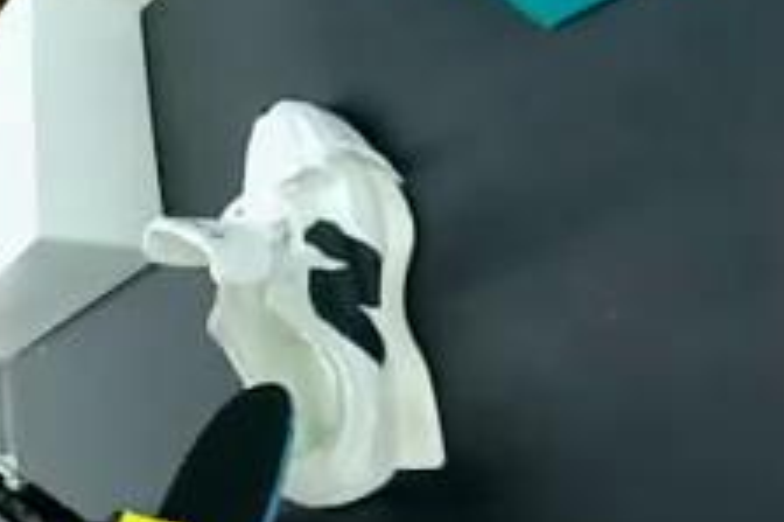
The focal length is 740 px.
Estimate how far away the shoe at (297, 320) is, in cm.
48.9
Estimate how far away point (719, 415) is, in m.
0.34
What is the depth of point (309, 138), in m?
0.50
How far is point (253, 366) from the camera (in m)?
0.47
